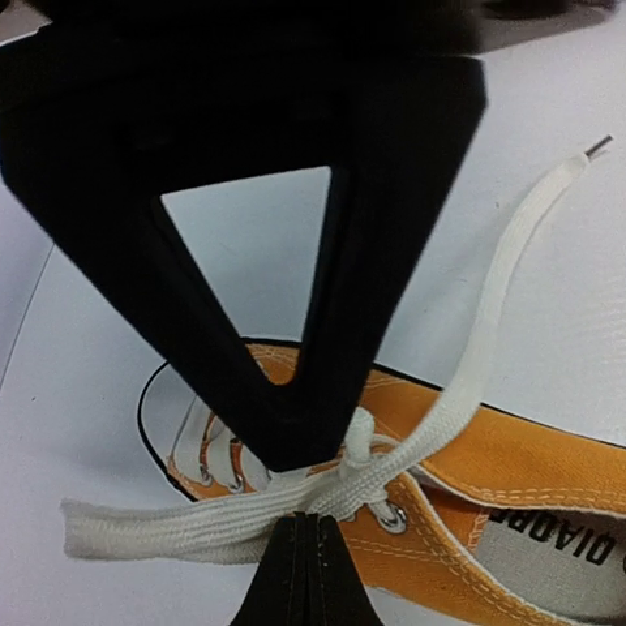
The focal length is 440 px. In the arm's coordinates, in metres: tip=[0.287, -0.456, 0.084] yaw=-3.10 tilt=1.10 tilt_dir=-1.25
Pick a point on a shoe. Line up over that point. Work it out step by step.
Shoe: pixel (416, 472)
Where the gripper would land: (353, 534)
Offset right in the image: about 0.021 m
Offset up in the image: about 0.014 m
Image right, in the arm's axes = (cos(yaw), sin(yaw)) = (cos(-3.10), sin(-3.10)) = (-0.999, -0.042)
Image up, in the arm's axes = (-sin(yaw), cos(yaw)) = (0.042, -0.999)
Move = offset right * image right + offset up * image up = 0.021 * (-0.999, -0.042) + 0.014 * (0.042, -0.999) = (-0.020, -0.015) m
Goal = tip + move = (0.287, -0.456) + (-0.020, -0.015) = (0.267, -0.471) m
Distance to move = sqrt((-0.020)^2 + (-0.015)^2) = 0.025 m
Already lined up (within 0.02 m)? 0.025 >= 0.02, so no
